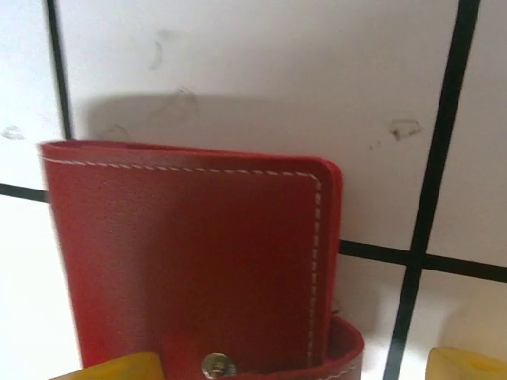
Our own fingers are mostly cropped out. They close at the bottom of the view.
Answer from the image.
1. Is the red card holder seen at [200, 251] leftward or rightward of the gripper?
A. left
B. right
A
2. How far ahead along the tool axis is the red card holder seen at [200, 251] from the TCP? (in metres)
0.007 m
